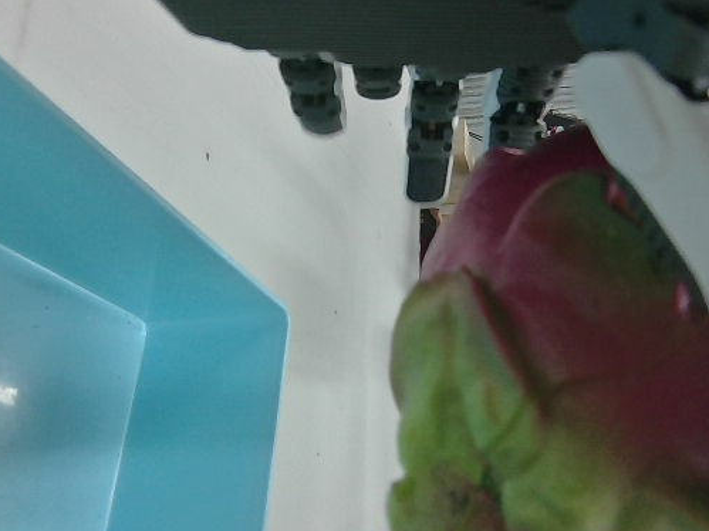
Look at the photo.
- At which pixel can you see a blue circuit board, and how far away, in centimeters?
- not in frame
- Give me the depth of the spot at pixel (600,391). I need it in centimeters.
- 9.8 cm
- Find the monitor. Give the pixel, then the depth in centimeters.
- no monitor in view
